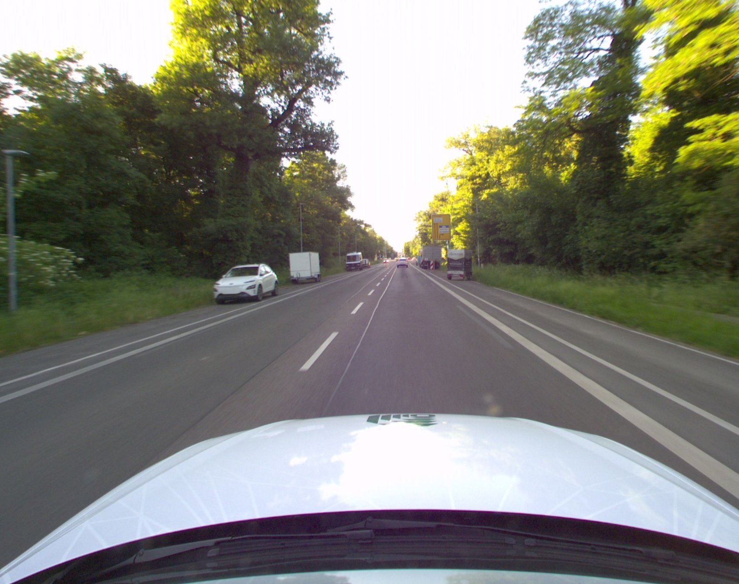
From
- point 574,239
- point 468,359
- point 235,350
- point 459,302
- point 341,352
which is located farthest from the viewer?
point 574,239

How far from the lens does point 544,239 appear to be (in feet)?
89.7

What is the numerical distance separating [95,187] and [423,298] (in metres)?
18.8

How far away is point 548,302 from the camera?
14274 millimetres

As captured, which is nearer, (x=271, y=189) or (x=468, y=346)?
(x=468, y=346)

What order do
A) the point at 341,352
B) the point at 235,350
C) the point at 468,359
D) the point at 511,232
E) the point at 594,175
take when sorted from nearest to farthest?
the point at 468,359 < the point at 341,352 < the point at 235,350 < the point at 594,175 < the point at 511,232

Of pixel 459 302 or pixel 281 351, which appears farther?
pixel 459 302

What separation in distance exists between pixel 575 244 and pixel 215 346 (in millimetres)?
22659

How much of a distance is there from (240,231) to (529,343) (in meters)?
27.0

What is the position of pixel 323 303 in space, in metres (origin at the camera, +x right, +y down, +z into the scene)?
(-1.61, 0.38, 15.34)

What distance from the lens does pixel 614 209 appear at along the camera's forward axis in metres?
20.3

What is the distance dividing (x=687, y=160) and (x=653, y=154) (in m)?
6.68

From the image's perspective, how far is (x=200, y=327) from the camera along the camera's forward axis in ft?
36.4

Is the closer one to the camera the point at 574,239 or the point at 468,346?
the point at 468,346

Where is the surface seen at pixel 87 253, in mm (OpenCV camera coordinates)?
(-14484, -2027, 22491)

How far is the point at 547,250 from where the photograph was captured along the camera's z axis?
2796 centimetres

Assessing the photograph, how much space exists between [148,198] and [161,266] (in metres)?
5.57

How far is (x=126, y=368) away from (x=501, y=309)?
370 inches

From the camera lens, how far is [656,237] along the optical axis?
17918 mm

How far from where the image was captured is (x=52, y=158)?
21.2 meters

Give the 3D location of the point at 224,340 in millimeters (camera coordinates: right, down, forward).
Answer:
(-2936, 962, 8935)

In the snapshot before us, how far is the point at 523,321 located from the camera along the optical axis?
1002 cm

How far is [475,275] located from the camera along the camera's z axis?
28.9 meters
